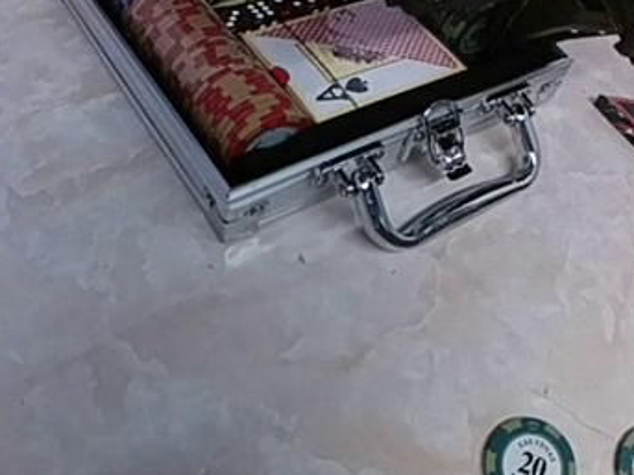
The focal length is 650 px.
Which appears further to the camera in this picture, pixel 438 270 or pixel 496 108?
pixel 496 108

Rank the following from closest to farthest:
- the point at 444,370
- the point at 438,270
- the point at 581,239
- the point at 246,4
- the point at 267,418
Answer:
the point at 267,418 < the point at 444,370 < the point at 438,270 < the point at 581,239 < the point at 246,4

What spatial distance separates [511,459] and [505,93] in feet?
0.543

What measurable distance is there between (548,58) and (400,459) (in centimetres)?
21.3

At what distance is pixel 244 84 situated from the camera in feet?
0.831

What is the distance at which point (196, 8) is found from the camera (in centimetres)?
27.8

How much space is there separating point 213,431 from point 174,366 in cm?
2.9

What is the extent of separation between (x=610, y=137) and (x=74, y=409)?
11.99 inches

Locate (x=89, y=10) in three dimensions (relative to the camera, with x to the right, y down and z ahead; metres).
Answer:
(-0.108, -0.113, 0.294)

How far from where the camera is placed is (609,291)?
0.283 meters

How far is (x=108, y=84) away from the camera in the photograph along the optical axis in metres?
0.305

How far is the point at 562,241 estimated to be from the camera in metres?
0.294

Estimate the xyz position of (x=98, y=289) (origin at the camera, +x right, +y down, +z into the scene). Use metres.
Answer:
(-0.085, 0.020, 0.245)

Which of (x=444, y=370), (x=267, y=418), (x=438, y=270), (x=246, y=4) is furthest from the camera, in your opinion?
(x=246, y=4)

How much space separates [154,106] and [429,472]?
18.3cm

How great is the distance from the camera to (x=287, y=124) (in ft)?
0.824

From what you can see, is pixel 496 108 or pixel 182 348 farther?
pixel 496 108

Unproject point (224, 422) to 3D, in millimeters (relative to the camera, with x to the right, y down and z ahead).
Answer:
(-33, 66, 225)

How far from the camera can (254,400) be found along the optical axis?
231mm

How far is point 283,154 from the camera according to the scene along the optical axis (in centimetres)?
25.1

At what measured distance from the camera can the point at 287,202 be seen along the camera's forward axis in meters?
0.264

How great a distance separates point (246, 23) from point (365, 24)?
58mm

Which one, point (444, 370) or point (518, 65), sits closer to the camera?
point (444, 370)
